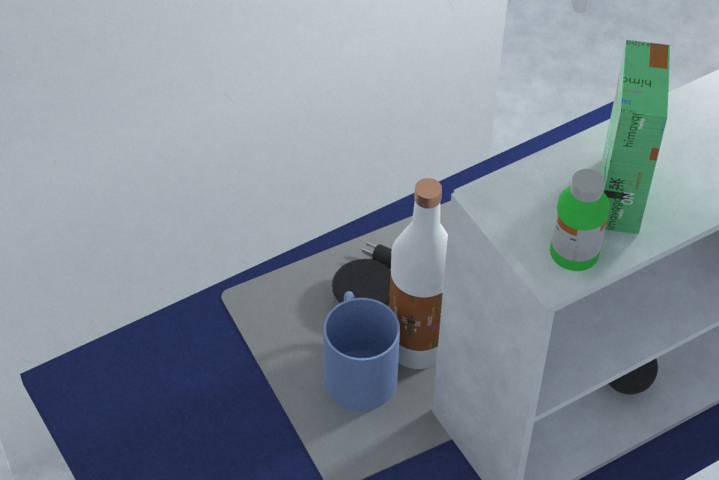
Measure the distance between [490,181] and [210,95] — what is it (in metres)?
0.732

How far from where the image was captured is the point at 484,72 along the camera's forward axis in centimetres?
247.5

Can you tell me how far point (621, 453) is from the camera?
1792 millimetres

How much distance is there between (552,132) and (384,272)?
37.2cm

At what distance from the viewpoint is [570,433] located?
5.924ft

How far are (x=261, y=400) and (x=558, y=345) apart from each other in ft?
1.321

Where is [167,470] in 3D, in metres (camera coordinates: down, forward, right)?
(0.273, 1.784, -0.228)

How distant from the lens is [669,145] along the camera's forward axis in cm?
156.1

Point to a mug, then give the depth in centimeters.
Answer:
(361, 339), 186.8 centimeters

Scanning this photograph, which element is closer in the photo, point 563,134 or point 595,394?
point 595,394

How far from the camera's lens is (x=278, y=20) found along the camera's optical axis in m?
2.121

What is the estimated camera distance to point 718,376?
1859 mm

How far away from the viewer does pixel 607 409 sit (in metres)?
1.828

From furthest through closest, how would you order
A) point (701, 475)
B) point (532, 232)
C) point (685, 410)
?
point (701, 475) → point (685, 410) → point (532, 232)

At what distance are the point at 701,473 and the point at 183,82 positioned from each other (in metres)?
1.136

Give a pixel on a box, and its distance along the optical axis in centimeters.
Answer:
[635,133], 137.6 centimeters

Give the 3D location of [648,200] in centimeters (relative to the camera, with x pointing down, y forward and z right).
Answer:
(-4.0, 151.3, 29.1)

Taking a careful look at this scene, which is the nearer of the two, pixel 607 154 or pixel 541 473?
pixel 607 154

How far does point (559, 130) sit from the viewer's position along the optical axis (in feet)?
6.996
